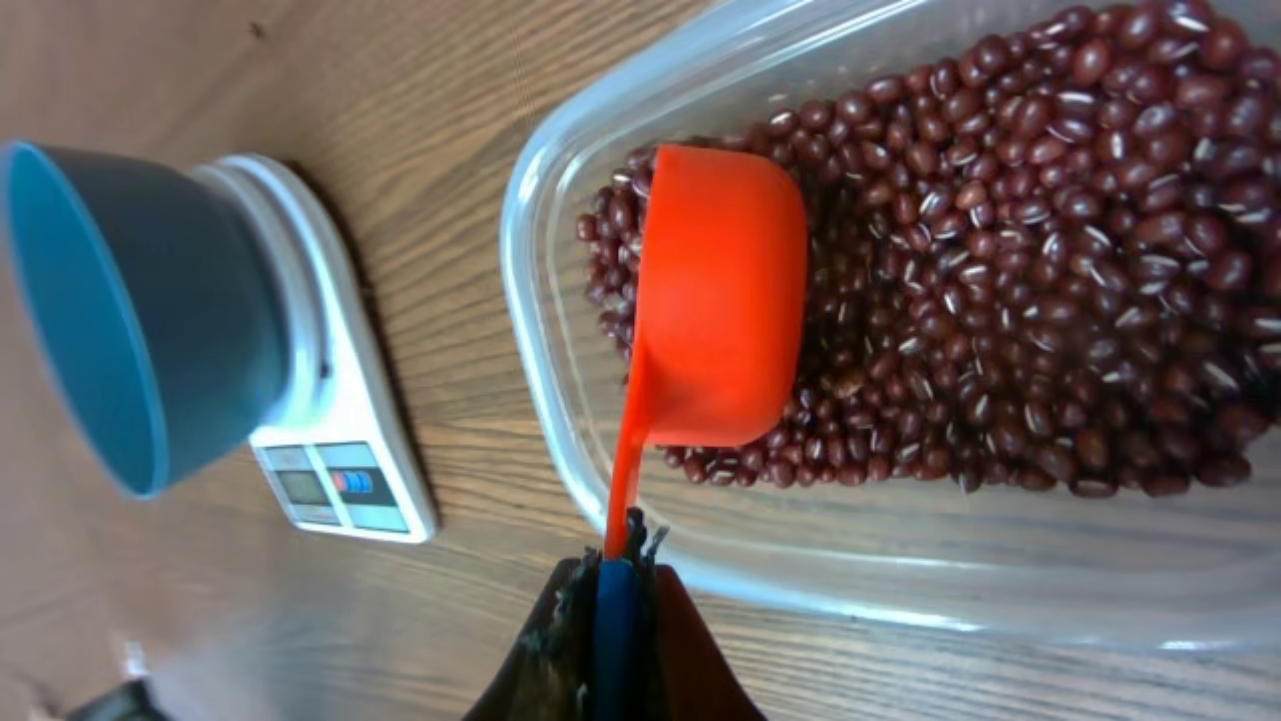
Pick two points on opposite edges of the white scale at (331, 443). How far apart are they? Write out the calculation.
Real size ≈ 21.7 cm
Opposite edges: (234, 156), (363, 538)
Size in the image = √((363 - 234)² + (538 - 156)²) = 403 px
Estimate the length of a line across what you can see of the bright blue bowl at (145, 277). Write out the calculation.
Real size ≈ 13.9 cm
Opposite edges: (93, 152), (215, 457)
Size in the image = √((215 - 93)² + (457 - 152)²) = 328 px
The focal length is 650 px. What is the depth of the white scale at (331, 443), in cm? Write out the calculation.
Distance from the camera = focal length · real size / size in the image = 650 · 21.7 / 403 = 35.0 cm
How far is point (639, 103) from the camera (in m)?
0.13
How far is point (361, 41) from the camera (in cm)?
28.7
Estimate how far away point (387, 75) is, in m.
0.28
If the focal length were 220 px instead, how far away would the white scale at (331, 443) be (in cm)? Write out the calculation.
Distance from the camera = focal length · real size / size in the image = 220 · 21.7 / 403 = 11.8 cm
